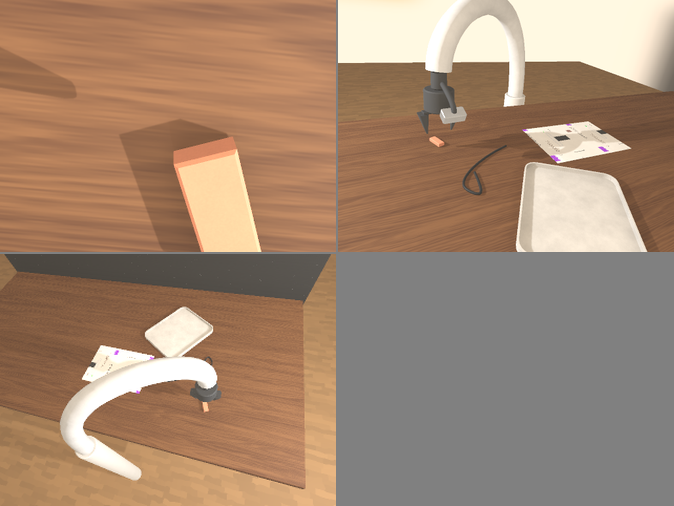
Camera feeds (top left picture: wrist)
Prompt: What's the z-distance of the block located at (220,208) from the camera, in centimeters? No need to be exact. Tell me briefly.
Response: The block located at (220,208) is at a depth of 12 centimeters.

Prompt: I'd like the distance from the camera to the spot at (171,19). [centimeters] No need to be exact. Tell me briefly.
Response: The camera sees the spot at (171,19) at a depth of 11 centimeters.

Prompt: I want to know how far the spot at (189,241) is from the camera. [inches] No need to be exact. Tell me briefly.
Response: In camera coordinates, the spot at (189,241) has a depth of 5 inches.

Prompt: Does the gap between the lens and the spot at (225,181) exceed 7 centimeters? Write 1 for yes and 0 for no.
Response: 1

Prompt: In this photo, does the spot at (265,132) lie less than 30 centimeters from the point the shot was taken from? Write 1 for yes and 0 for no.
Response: 1

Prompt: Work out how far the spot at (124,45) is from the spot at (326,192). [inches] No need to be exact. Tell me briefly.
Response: The distance from the spot at (124,45) to the spot at (326,192) is 3 inches.

